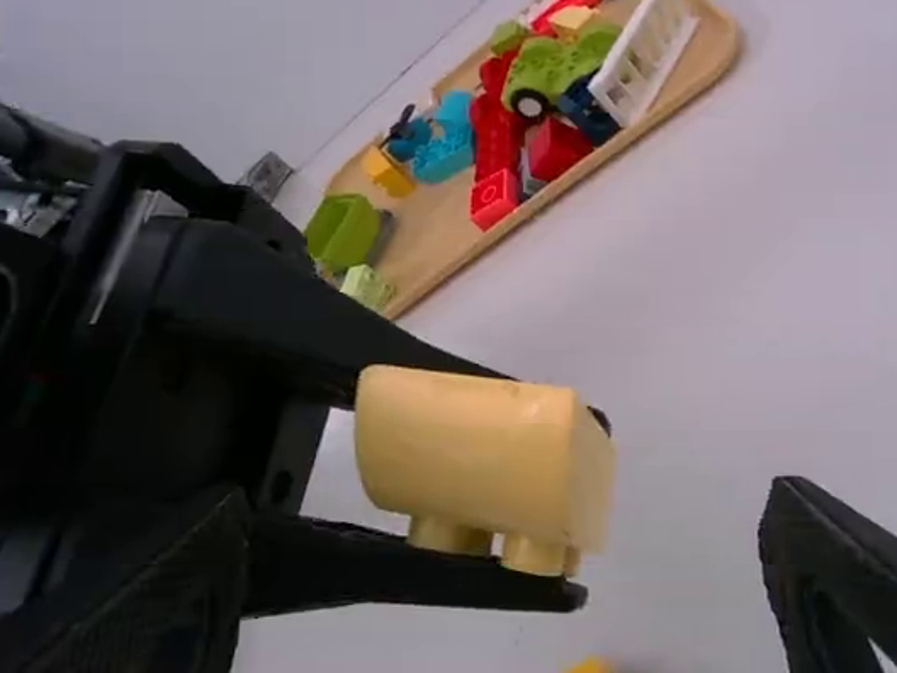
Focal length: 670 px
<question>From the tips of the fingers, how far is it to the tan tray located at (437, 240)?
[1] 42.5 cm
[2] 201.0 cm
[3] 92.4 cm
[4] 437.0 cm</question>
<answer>[1]</answer>
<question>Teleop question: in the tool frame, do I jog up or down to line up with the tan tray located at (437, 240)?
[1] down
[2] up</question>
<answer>[1]</answer>
